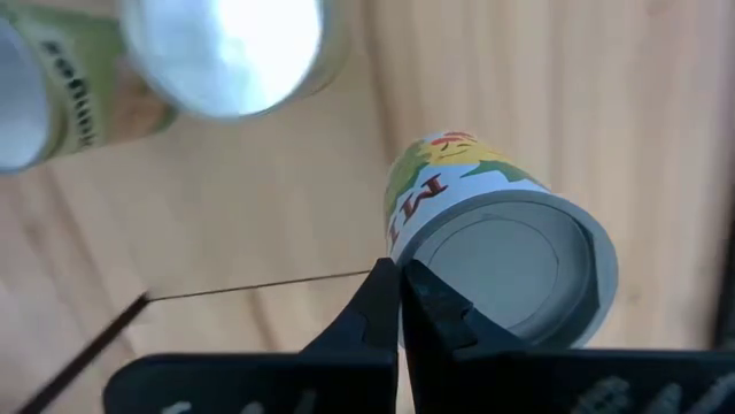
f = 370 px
In this image, which is closer: the yellow-and-white labelled can located at (x=505, y=259) or point (x=587, y=38)?
the yellow-and-white labelled can located at (x=505, y=259)
How far does point (x=635, y=319) lie from the point of view of this shot? Roughly is fine.
approximately 33 cm
which is nearer, point (x=337, y=326) or point (x=410, y=205)
point (x=337, y=326)
Compute the depth of point (x=233, y=25) in camera coordinates. Roughly is fine.
approximately 12 cm
what is distance of point (x=466, y=161) to the camera
Roughly is fine.
approximately 13 cm
What's the depth of point (x=633, y=271) in this frame? Roughly is fine.
approximately 32 cm
What is the true 3D distance from the yellow-and-white labelled can located at (x=505, y=259) to point (x=587, y=38)? Roughly is fine.
approximately 22 cm
If you stretched a string from point (x=233, y=25) straight to point (x=337, y=326), how long would it be? Roughly is fine.
approximately 11 cm
